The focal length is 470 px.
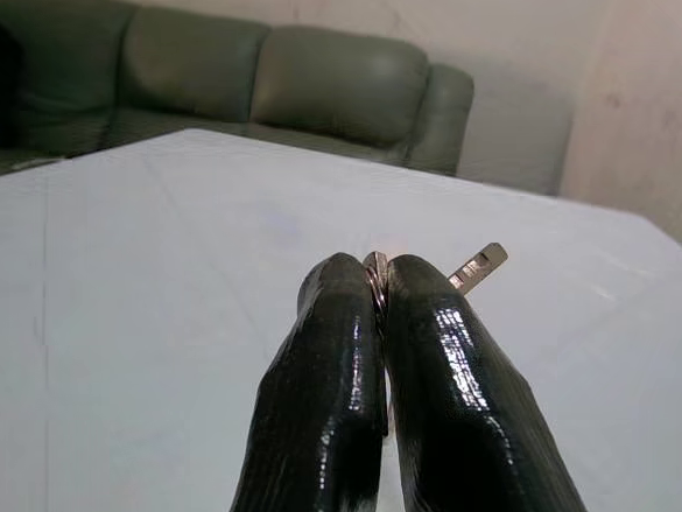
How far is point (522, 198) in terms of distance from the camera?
69.6cm

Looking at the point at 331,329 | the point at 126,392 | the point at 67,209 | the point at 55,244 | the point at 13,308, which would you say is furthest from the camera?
the point at 67,209

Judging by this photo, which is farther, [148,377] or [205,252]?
[205,252]

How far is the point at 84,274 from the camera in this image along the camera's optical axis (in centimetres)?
28.9

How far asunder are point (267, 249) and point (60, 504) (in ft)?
0.78

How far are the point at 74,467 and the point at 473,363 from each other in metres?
0.16

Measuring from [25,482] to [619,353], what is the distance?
1.084 ft

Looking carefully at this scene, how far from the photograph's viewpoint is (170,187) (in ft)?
1.57

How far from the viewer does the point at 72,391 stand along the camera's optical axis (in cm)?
19.8

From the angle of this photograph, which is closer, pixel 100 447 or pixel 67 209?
pixel 100 447

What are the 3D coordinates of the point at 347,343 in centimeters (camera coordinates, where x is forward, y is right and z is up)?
(6.6, 0.1, -1.2)

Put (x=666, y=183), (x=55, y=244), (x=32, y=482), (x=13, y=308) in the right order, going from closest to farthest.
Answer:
(x=32, y=482), (x=13, y=308), (x=55, y=244), (x=666, y=183)

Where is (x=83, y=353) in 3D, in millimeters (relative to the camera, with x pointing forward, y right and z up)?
(221, -123, -47)

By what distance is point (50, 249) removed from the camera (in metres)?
0.31

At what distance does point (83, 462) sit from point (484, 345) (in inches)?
6.44

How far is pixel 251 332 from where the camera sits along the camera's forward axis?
259 millimetres

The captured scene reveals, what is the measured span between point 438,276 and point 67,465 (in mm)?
158

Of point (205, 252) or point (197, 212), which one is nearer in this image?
point (205, 252)

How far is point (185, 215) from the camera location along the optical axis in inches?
16.31

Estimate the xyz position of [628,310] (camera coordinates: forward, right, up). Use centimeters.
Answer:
(38.2, 23.2, -4.4)

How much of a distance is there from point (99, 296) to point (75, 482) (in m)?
0.13

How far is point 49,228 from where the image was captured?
1.129 feet

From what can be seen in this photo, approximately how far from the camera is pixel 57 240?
12.92 inches
